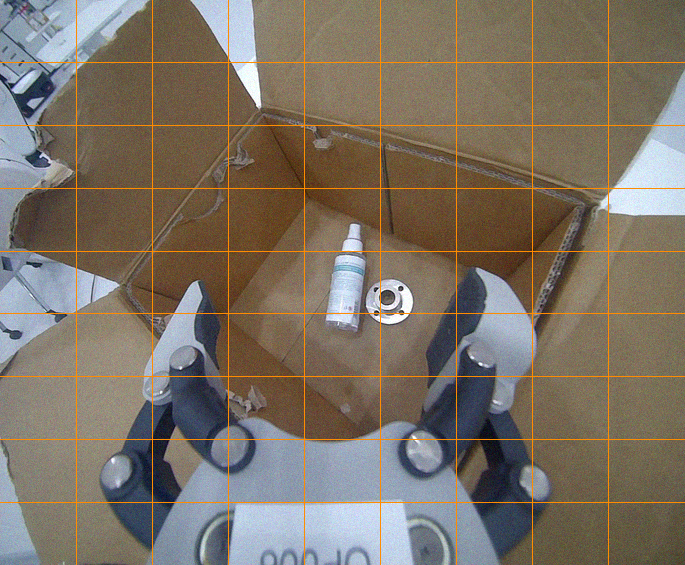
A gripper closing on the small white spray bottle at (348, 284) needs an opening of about 0.039 m.
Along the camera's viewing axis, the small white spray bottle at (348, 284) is 0.303 m out.
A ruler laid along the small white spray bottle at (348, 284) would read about 0.138 m.
